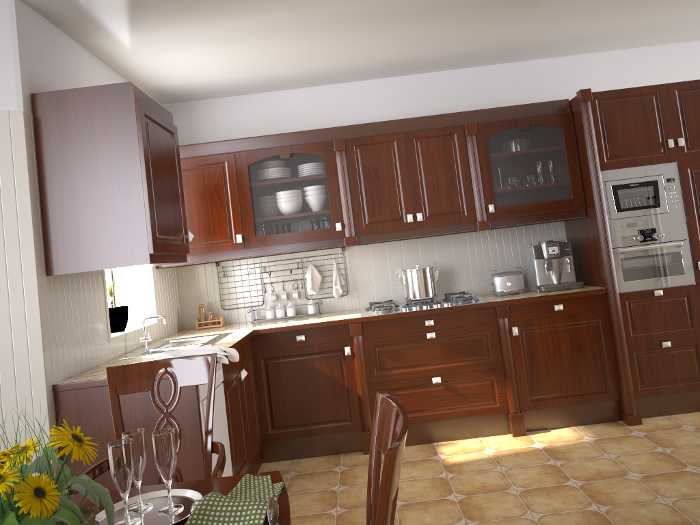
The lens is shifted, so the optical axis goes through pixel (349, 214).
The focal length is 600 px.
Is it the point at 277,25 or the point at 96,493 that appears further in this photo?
the point at 277,25

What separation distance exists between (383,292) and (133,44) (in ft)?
7.49

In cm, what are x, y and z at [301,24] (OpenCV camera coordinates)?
(-26, -101, 322)

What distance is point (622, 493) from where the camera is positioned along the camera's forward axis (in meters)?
2.69

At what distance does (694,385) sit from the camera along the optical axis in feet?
12.0

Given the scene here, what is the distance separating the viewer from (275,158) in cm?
391

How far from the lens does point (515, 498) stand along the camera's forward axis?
2.76 m

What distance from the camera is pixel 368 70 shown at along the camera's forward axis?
4.18 meters

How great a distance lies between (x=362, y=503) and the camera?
2.91 m

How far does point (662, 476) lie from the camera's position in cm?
281

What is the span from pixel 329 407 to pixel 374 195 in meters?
1.34

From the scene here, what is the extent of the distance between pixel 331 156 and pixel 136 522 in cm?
297

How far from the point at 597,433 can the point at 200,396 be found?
2351 mm

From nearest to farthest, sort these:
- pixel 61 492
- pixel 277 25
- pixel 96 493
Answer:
pixel 61 492, pixel 96 493, pixel 277 25

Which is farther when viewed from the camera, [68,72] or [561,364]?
[561,364]

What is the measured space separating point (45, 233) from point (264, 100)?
2182 millimetres

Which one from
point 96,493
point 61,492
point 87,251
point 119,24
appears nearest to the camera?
point 61,492

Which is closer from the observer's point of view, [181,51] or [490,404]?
[181,51]

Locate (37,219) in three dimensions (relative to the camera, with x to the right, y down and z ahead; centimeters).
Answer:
(-129, 2, 251)

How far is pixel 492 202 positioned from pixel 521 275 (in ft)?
1.73

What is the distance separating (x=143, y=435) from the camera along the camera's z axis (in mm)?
1156

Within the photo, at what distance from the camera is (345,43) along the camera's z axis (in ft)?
11.8

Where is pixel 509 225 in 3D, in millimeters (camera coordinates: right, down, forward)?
(1022, 75, 3871)
